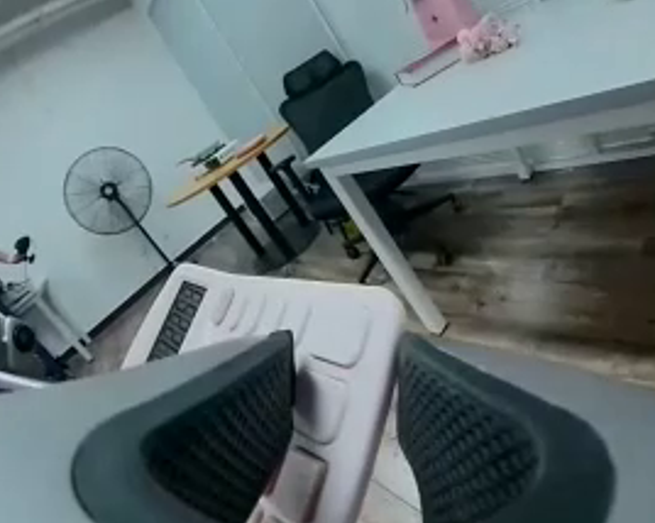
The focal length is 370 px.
Query: Find the difference in distance from the camera, point (509, 57) versus the calculator @ (257, 318). Give it in metres. Just the number.
Result: 0.59
Query: Tell me the distance from the viewpoint to point (370, 150). Give it in metres. Just the number.
Result: 0.81
Query: quick q: point (289, 274) farther from cam than point (172, 35)?
Result: No.
Query: What's the range from the camera to point (570, 194) in metres? Just the number.
Result: 1.39
Query: what depth is point (52, 309) at
Give it in metres. Just the number.
Result: 3.04
Query: Tell me the distance between the camera and point (84, 353). Give it in metres. Just the number.
Result: 2.92
